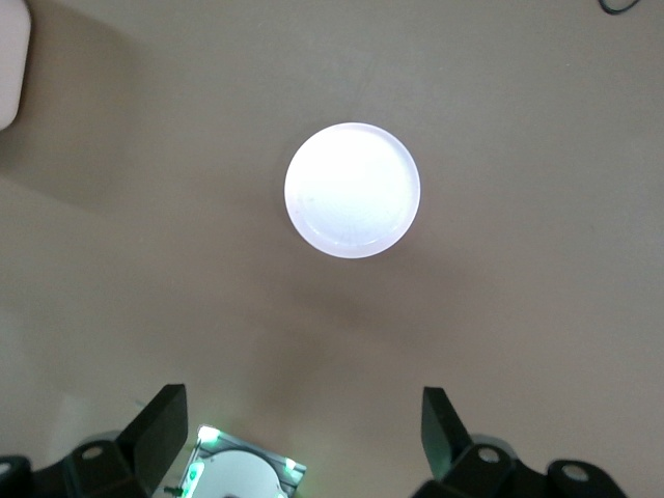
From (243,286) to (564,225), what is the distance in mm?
476

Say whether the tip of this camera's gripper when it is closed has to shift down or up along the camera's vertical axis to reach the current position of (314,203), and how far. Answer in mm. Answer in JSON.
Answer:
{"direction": "up", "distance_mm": 126}

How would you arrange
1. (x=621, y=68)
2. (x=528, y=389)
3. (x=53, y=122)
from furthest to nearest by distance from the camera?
(x=528, y=389), (x=53, y=122), (x=621, y=68)

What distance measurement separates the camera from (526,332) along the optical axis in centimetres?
60.7

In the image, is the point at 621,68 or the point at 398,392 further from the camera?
the point at 398,392

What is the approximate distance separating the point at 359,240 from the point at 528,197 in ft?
0.794

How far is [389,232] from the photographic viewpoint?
0.571 meters

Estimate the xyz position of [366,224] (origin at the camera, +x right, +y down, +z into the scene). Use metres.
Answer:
(0.046, -0.037, 0.575)

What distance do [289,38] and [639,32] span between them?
0.436 m

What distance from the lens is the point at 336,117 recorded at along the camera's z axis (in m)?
0.543

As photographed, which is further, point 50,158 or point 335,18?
point 50,158

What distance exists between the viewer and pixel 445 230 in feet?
1.883

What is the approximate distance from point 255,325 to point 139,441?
0.528m

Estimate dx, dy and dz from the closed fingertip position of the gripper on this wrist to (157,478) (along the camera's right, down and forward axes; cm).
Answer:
(-4.4, 1.1, -4.1)

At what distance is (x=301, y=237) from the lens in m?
0.590

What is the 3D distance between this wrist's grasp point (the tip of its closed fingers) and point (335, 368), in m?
0.499

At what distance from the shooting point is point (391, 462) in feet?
2.252

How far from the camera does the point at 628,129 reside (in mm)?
523

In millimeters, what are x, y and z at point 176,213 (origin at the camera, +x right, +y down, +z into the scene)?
(-233, -55, 592)

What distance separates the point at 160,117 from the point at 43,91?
0.557 ft

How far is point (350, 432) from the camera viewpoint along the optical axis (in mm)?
675

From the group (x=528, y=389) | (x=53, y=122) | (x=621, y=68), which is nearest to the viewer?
(x=621, y=68)

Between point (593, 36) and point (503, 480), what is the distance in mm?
588

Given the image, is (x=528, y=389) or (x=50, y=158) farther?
(x=528, y=389)

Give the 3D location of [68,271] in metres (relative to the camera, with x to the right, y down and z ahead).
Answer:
(-0.420, 0.033, 0.629)

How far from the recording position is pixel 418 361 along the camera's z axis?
0.632 m

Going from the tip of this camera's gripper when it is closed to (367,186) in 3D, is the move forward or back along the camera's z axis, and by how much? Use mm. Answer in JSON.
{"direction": "forward", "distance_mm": 397}
